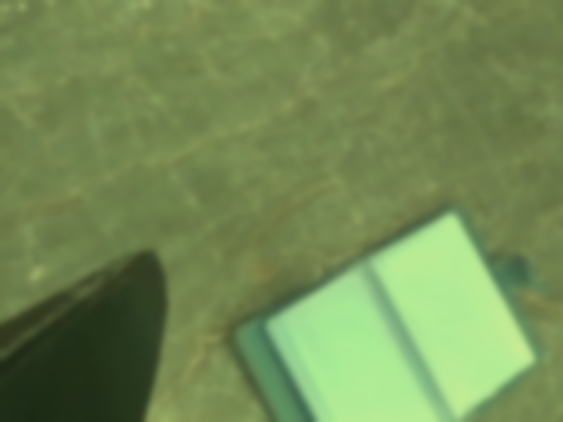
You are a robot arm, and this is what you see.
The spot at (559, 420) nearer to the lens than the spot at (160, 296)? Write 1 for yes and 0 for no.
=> 0
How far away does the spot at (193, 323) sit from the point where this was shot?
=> 442 millimetres from the camera.
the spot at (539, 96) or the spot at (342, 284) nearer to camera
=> The spot at (342, 284) sits closer.
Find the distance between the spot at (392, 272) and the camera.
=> The depth is 477 millimetres.
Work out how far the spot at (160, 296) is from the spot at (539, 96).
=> Straight line: 462 millimetres.
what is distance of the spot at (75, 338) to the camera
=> Approximately 119 millimetres.
